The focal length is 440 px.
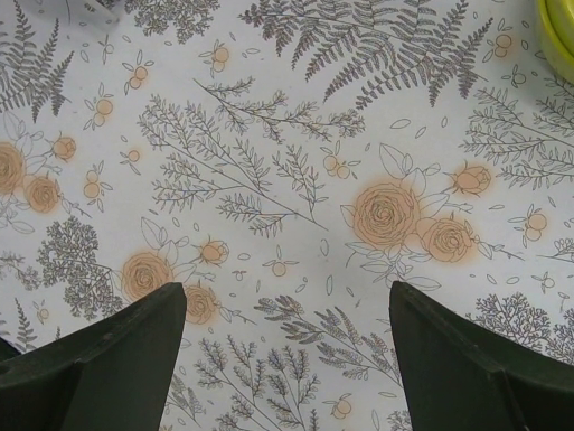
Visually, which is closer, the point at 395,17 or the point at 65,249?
the point at 395,17

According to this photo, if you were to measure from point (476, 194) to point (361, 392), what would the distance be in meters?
0.144

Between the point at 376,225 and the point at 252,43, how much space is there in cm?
14.6

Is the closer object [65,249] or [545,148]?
[545,148]

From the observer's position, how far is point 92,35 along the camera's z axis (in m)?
0.323

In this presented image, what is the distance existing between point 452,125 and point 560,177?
0.225 ft

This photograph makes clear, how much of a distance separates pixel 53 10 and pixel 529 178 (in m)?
0.350

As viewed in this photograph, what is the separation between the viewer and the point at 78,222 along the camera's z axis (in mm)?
324

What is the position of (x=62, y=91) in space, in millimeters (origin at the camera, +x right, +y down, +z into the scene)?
(-166, -92, 328)

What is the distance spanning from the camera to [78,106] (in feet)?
1.066

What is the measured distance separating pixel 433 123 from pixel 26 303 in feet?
1.054

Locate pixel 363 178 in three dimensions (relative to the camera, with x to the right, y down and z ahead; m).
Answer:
(0.048, -0.023, 0.280)

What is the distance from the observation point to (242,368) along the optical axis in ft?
0.968

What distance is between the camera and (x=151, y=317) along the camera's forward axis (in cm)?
11.4

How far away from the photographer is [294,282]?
0.946 ft

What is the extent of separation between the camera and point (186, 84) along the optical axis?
307mm

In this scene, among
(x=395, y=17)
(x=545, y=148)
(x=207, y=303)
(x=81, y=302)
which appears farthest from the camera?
(x=81, y=302)

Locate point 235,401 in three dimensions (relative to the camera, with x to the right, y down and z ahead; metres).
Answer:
(-0.035, 0.128, 0.296)

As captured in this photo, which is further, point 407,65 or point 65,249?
point 65,249

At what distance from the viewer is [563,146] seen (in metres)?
0.255

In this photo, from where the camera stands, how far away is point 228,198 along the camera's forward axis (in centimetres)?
29.9

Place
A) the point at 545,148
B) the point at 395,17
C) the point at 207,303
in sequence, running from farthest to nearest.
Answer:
the point at 207,303 → the point at 395,17 → the point at 545,148
